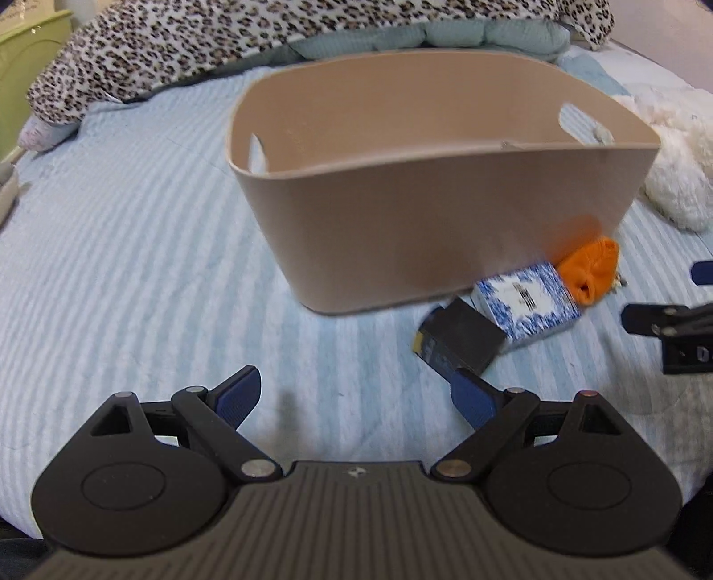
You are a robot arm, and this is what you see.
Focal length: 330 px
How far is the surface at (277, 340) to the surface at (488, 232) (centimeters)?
14.0

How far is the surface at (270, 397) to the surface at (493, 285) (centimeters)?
15.1

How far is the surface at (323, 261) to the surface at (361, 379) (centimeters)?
7.2

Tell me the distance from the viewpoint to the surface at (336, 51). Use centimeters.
57.7

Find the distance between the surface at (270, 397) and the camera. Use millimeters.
182

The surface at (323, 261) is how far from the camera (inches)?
6.6

